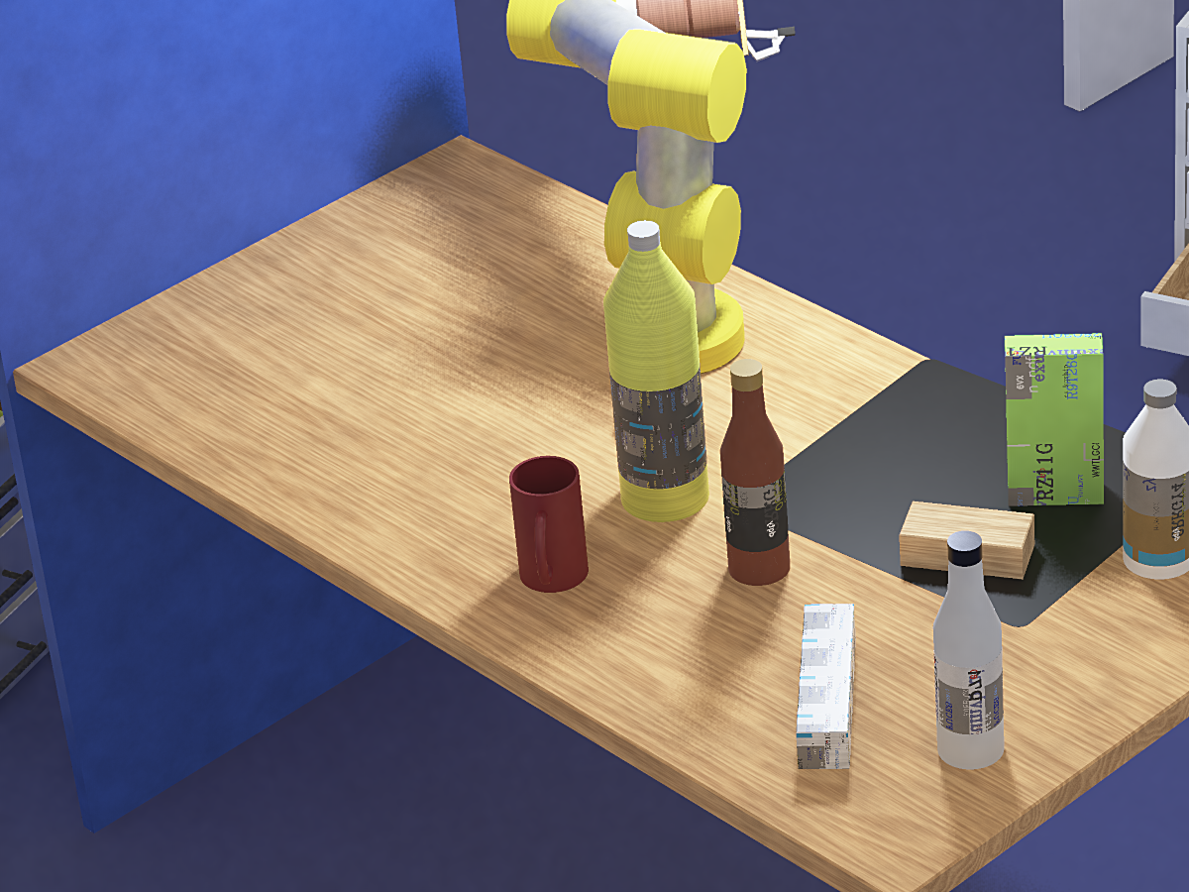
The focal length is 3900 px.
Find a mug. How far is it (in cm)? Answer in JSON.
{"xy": [549, 523], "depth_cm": 371.6}
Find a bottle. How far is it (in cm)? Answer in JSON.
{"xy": [655, 384], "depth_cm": 375.2}
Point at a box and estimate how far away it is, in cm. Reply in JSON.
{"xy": [826, 687], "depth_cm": 353.8}
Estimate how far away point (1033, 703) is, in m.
3.565
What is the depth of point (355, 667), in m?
4.729
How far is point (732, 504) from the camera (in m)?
3.703
